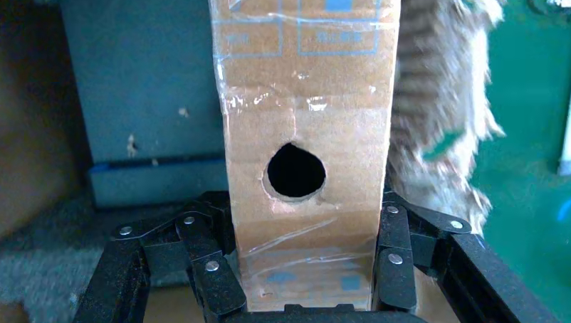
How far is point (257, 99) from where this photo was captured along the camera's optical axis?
0.304 ft

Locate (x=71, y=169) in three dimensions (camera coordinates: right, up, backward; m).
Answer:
(-0.215, -0.008, -0.307)

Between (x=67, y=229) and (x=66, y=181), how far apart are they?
0.207 feet

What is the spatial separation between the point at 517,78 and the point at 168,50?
352 mm

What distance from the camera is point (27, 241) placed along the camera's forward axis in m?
0.244

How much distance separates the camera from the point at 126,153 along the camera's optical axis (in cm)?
32.2

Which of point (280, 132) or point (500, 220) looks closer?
point (280, 132)

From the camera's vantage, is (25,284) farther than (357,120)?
Yes

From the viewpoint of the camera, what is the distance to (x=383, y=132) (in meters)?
0.098

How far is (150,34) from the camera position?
0.987 feet

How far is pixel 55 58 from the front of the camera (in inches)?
11.61

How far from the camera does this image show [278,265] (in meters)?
0.113

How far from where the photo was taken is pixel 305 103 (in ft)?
0.308

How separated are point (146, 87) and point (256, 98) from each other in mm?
263

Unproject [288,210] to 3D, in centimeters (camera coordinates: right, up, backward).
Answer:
(0.1, -1.7, -10.6)

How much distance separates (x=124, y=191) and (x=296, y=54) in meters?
0.273

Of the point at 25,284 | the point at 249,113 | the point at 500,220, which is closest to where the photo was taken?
the point at 249,113

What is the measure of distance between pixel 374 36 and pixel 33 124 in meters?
0.310

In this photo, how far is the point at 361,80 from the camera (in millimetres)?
92

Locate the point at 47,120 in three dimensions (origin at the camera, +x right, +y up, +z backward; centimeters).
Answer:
(-22.2, 3.8, -28.4)

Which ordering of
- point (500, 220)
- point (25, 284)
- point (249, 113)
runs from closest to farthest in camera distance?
point (249, 113) → point (25, 284) → point (500, 220)

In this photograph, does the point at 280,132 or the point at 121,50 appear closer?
the point at 280,132
